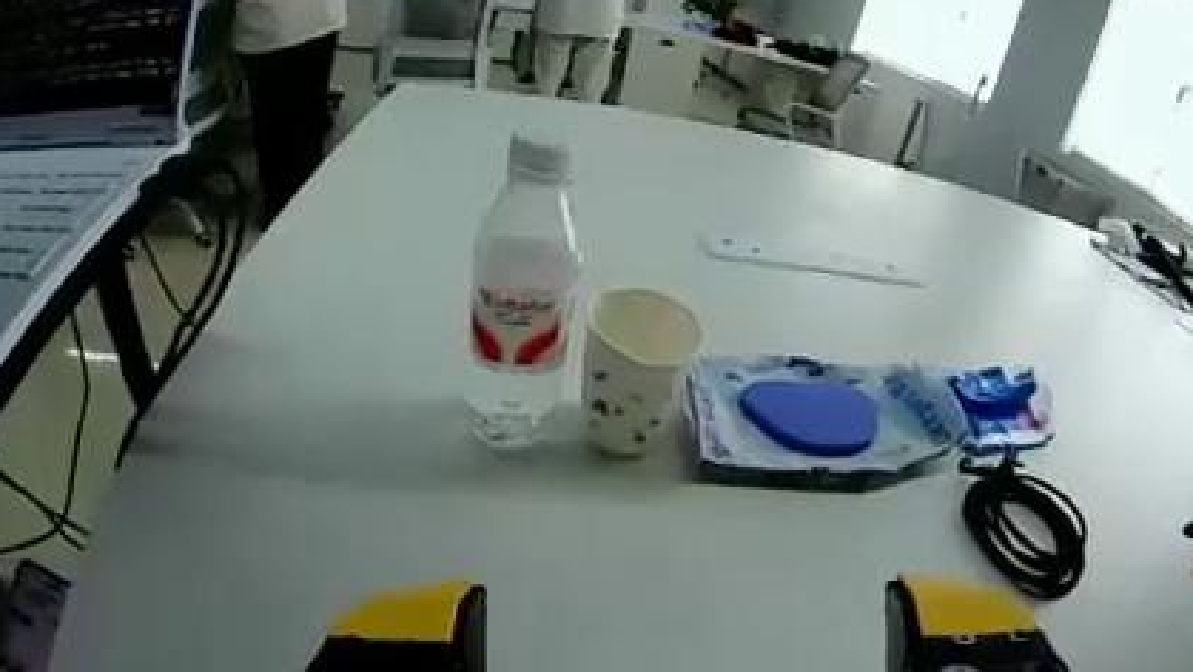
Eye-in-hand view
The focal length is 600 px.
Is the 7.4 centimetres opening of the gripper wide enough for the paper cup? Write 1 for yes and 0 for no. 1
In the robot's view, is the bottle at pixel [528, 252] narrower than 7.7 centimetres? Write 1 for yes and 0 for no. 1
